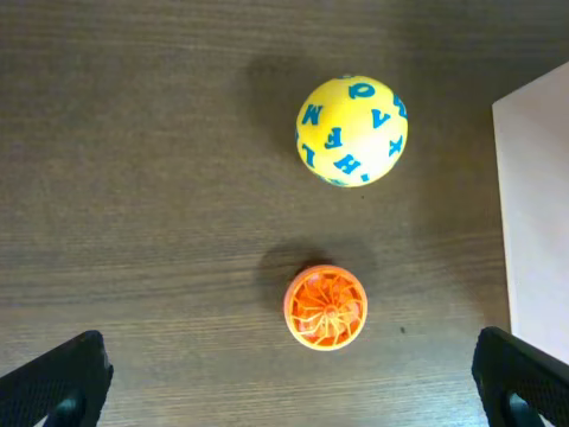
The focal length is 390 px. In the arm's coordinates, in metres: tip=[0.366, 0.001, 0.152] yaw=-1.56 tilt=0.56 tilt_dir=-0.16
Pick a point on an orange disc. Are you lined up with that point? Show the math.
Orange disc: at (326, 300)
Where the gripper would land: (268, 287)
Error right in the image ≈ 0.034 m
Error up in the image ≈ -0.004 m
Image right, in the arm's axes = (cos(yaw), sin(yaw)) = (cos(-1.56), sin(-1.56)) = (0.011, -1.000)
Image up, in the arm's axes = (-sin(yaw), cos(yaw)) = (1.000, 0.011)
Move = error right * image right + error up * image up = 0.034 * (0.011, -1.000) + (-0.004) * (1.000, 0.011) = (-0.004, -0.034) m
New position = tip + move = (0.366, 0.001) + (-0.004, -0.034) = (0.362, -0.033) m
Distance to move = sqrt((-0.004)^2 + (-0.034)^2) = 0.034 m
Lined up (within 0.02 m)? 0.034 >= 0.02, so no
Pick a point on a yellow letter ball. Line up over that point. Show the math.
Yellow letter ball: at (353, 113)
Where the gripper would land: (268, 287)
Error right in the image ≈ 0.041 m
Error up in the image ≈ 0.099 m
Image right, in the arm's axes = (cos(yaw), sin(yaw)) = (cos(-1.56), sin(-1.56)) = (0.011, -1.000)
Image up, in the arm's axes = (-sin(yaw), cos(yaw)) = (1.000, 0.011)
Move = error right * image right + error up * image up = 0.041 * (0.011, -1.000) + 0.099 * (1.000, 0.011) = (0.099, -0.040) m
New position = tip + move = (0.366, 0.001) + (0.099, -0.040) = (0.465, -0.039) m
Distance to move = sqrt(0.099^2 + (-0.040)^2) = 0.107 m
Lined up before moving (within 0.02 m)? 0.107 >= 0.02, so no
